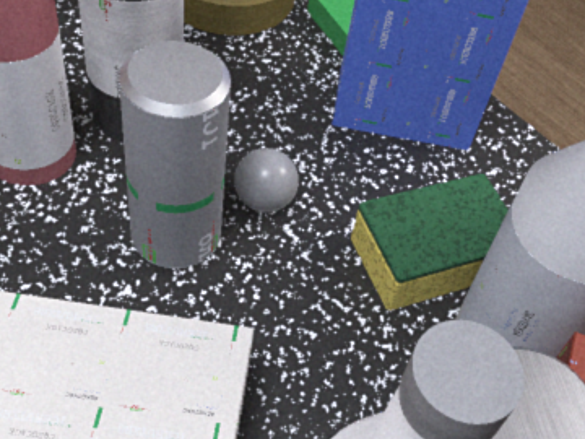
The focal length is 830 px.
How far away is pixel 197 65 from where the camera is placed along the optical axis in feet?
1.351

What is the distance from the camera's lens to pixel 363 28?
0.515 m

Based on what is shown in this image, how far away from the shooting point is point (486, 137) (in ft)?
1.954

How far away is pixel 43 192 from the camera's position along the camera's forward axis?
523mm

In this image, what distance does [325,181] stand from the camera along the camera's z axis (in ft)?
1.814

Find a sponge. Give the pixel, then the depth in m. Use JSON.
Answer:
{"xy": [428, 238], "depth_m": 0.486}

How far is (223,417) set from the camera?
0.389 meters

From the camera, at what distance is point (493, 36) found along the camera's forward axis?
50.4 centimetres

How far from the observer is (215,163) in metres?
0.437
